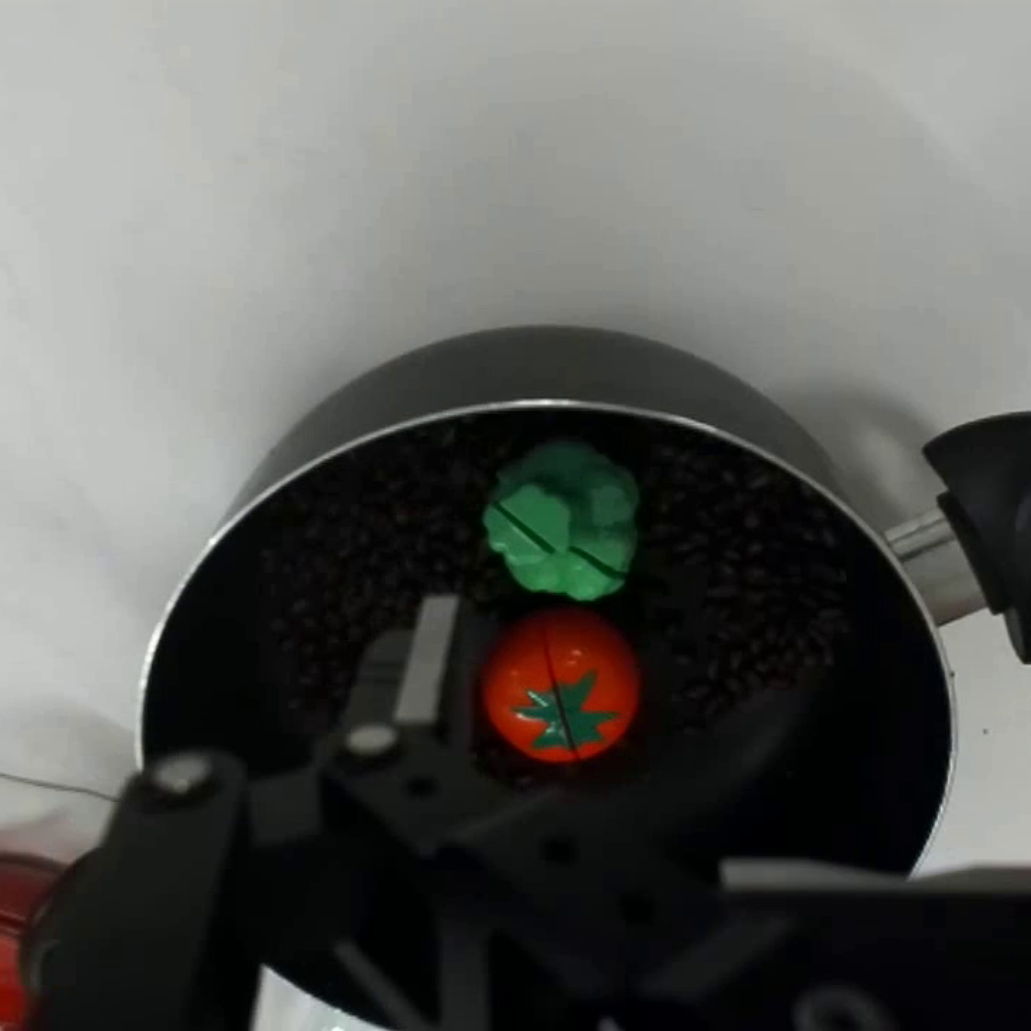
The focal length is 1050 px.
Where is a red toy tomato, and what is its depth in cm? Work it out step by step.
Position in the image: (560, 678)
Edges: (506, 630), (616, 740)
Span in pixels = sqrt((616 - 506)**2 + (740 - 630)**2) = 156 px
True span ~ 5.7 cm
Distance from the camera = focal length * true span / span in pixels = 1050 * 5.7 / 156 = 38.4 cm
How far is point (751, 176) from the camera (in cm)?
34.4
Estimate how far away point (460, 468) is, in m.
0.375
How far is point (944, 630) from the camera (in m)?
0.419
